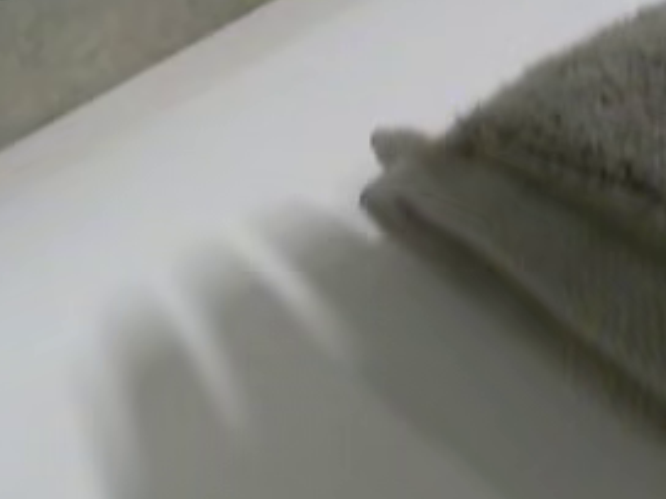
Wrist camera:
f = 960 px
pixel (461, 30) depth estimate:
14.1 in
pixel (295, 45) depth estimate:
18.2 in
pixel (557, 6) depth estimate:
13.0 in
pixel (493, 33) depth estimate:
13.3 in
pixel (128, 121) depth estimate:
18.7 in
